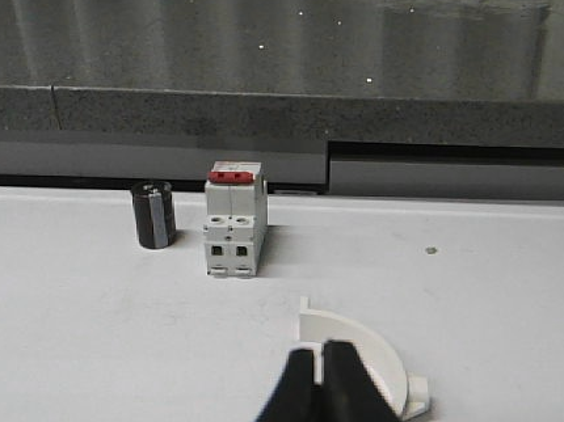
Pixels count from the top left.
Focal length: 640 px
Which is at less depth: the surface at 142,330 or the surface at 12,77? The surface at 142,330
Which is at less depth: the surface at 381,380 or the surface at 417,239? The surface at 381,380
Which is at less depth: the surface at 218,205 or the surface at 384,112? The surface at 218,205
How far does the camera sit from the surface at 281,358? 387 millimetres
What's the straight distance from the surface at 12,77 over to the surface at 281,358? 361 millimetres
how far apart the surface at 384,112 and the surface at 142,330 259 millimetres
